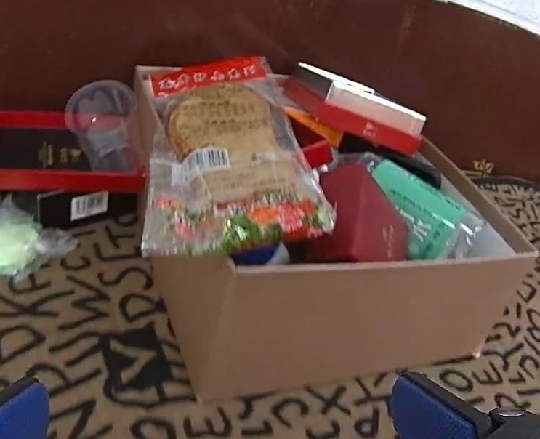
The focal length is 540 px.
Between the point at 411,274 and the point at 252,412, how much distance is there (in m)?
0.14

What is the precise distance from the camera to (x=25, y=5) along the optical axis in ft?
1.44

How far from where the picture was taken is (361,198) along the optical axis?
1.091 ft

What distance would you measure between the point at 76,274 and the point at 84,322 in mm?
52

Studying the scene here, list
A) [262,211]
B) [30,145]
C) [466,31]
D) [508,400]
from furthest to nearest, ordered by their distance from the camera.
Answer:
[466,31]
[30,145]
[508,400]
[262,211]

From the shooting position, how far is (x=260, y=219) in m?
0.28

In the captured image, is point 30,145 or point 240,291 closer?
point 240,291

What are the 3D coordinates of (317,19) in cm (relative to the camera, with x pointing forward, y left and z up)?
(55.3, -5.4, 21.3)

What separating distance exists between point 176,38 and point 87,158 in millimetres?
150

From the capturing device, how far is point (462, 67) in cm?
65.4

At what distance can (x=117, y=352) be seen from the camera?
362mm

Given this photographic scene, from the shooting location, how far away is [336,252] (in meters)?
0.32

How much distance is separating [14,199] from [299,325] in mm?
278

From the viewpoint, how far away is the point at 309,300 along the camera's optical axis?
31.7cm

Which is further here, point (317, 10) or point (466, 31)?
point (466, 31)

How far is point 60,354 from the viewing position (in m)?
0.35

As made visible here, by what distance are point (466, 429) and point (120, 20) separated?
0.48 meters

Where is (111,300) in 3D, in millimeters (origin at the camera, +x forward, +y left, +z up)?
(401, 121, -62)

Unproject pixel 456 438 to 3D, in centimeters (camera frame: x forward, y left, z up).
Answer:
(10.4, -4.1, -4.6)

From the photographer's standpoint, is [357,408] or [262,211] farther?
[357,408]

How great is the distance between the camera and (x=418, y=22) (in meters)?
0.60

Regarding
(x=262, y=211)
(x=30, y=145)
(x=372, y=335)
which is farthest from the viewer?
(x=30, y=145)

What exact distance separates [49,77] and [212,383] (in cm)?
33.6
